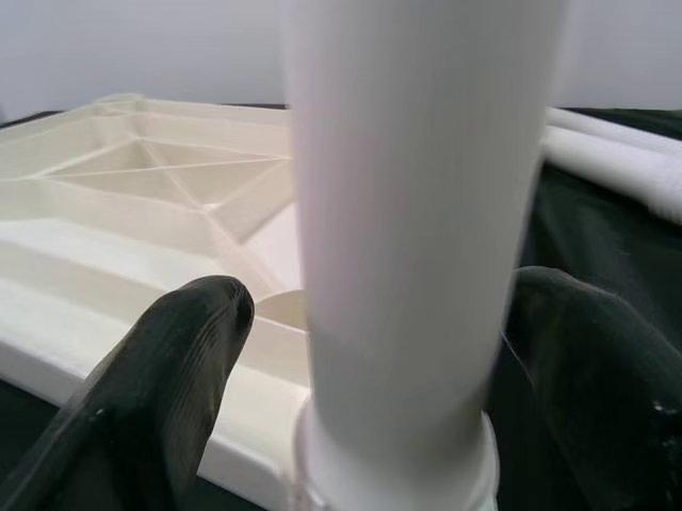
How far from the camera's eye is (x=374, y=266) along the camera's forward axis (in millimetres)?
62

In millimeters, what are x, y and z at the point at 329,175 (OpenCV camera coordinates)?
(-2, -10, 60)

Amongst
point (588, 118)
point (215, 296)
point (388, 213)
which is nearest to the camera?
point (388, 213)

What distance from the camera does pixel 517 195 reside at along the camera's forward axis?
0.061 m

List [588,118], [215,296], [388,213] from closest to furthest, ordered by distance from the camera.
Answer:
1. [388,213]
2. [215,296]
3. [588,118]

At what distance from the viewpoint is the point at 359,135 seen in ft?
0.181

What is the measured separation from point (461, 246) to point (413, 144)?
16 mm

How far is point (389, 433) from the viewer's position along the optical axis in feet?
0.254

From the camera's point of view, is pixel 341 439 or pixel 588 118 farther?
pixel 588 118

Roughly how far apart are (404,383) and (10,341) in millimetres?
188

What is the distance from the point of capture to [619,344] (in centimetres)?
6.4

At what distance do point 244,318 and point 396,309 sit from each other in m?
0.039

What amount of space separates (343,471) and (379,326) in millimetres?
38

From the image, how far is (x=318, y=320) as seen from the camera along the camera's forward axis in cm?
7.3

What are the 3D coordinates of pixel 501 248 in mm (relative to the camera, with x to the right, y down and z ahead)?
(24, 0, 63)

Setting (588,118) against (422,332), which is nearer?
(422,332)

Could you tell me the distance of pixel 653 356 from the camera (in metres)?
0.061

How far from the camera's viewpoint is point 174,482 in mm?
60

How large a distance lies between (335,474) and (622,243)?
0.257m

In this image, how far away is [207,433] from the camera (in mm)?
72

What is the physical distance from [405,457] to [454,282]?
0.038 meters

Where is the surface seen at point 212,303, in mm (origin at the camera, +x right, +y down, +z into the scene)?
(-23, 10, 78)

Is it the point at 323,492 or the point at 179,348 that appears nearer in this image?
the point at 179,348
